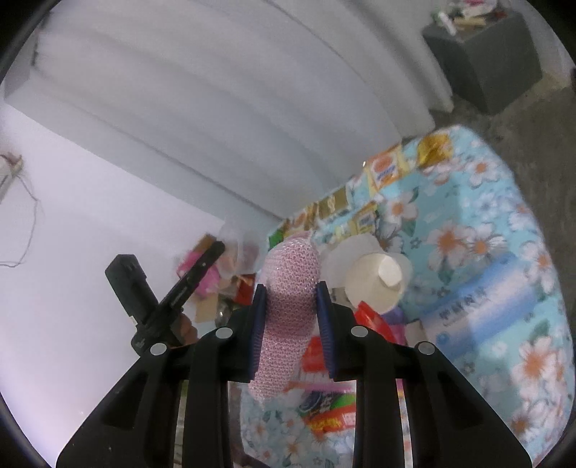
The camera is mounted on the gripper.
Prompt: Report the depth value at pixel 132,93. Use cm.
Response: approximately 67.6 cm

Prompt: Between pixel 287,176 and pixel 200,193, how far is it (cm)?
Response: approximately 49.2 cm

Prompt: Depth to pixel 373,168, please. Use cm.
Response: approximately 40.3 cm

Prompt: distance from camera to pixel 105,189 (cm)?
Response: approximately 84.6 cm

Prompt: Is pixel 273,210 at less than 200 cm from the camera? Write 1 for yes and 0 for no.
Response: 1

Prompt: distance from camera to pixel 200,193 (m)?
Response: approximately 1.133 m

